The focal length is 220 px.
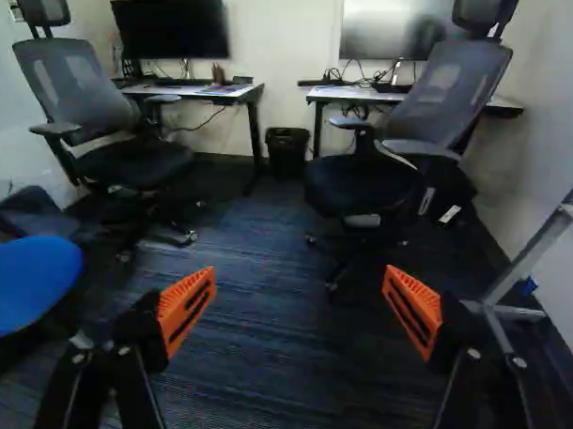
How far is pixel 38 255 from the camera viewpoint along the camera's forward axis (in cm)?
58.4

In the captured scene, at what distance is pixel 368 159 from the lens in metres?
1.123

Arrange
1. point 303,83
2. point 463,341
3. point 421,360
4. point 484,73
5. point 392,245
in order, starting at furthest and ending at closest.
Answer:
1. point 303,83
2. point 392,245
3. point 421,360
4. point 484,73
5. point 463,341

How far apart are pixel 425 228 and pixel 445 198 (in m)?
0.273

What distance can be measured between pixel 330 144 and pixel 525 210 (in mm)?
1419

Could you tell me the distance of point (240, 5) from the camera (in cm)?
159.7

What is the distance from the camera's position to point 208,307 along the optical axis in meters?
1.083

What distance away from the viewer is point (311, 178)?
1.023m

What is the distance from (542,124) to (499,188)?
39.2cm

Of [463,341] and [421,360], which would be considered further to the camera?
[421,360]

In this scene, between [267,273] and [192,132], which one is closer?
[267,273]

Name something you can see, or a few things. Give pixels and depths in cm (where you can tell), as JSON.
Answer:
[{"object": "black bin", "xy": [287, 154], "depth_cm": 196.4}, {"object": "metal stand", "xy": [536, 251], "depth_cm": 71.1}, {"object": "blue stool", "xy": [28, 278]}]

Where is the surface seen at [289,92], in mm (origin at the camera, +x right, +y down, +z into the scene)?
(28, -1003, 1871)

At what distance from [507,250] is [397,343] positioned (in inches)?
35.19

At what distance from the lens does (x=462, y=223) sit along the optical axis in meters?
1.513

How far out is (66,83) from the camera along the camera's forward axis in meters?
1.087

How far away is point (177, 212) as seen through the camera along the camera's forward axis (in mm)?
1672

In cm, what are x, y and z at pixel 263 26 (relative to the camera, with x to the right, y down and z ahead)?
(-16.4, -135.0, 164.4)
